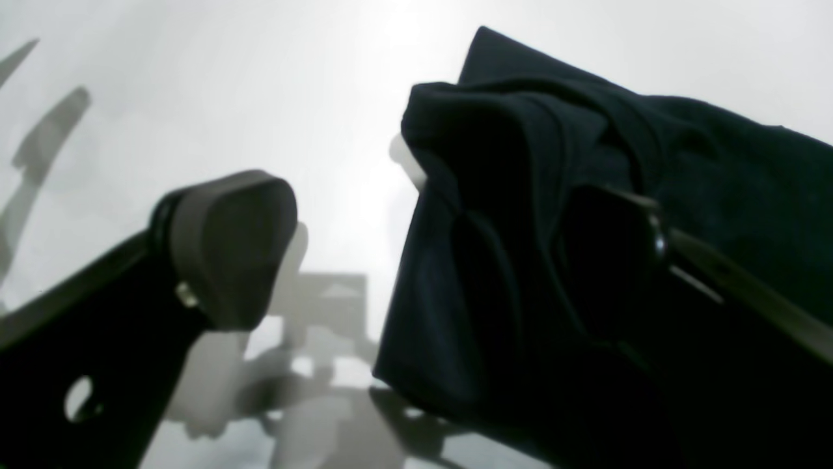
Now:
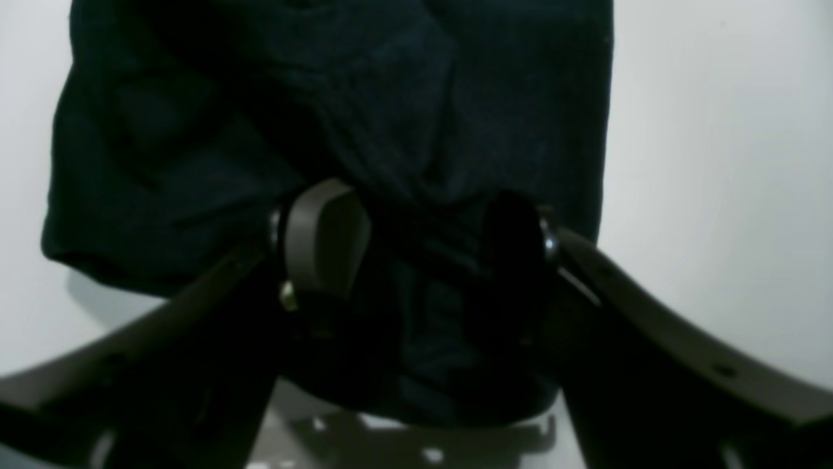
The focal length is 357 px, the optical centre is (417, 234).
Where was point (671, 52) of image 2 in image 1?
out of view
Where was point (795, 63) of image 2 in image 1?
out of view
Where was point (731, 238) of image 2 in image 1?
out of view
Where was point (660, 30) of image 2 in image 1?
out of view
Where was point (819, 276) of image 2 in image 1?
out of view
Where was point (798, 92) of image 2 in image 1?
out of view
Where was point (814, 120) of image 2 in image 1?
out of view
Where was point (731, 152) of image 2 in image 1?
out of view
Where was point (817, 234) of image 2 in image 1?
out of view
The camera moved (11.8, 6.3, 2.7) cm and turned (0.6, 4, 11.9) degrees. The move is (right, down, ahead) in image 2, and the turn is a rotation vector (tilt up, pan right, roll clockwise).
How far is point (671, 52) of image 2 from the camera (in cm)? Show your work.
In image 1: out of view, so can't triangulate
Depth by eye ≈ 20.2 cm
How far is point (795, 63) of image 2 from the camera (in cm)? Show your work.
In image 1: out of view, so can't triangulate
Depth by eye ≈ 21.9 cm
